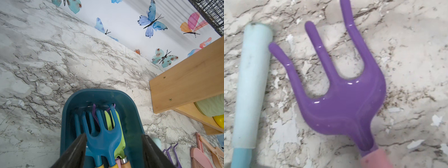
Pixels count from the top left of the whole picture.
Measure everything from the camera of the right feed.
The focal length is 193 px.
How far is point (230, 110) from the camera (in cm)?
17.9
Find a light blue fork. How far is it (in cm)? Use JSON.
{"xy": [249, 96], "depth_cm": 15.8}
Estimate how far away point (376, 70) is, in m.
0.152
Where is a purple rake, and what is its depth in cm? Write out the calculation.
Pixel: (343, 93)
Edges: (312, 128), (386, 91)
Span in the image = √((386 − 312)² + (128 − 91)²) = 83 px
Physical span ≈ 6.2 cm
Depth = focal length × physical span / span in the image = 193 × 6.2 / 83 = 14.4 cm
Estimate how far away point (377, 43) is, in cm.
16.5
